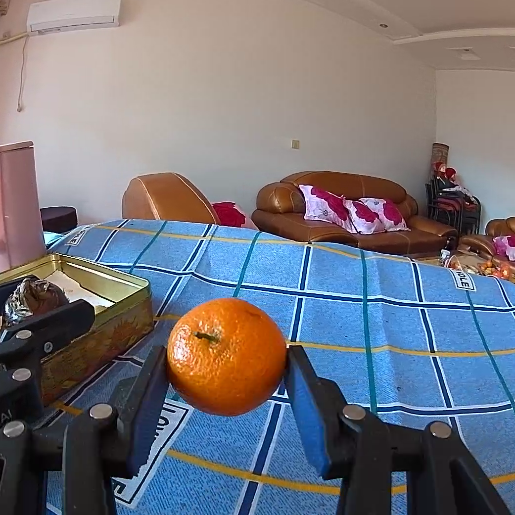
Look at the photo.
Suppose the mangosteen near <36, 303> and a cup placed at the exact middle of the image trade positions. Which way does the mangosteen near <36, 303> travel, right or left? Right.
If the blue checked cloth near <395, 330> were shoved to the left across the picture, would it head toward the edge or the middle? The middle.
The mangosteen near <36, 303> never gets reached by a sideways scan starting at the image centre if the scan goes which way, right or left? Right.
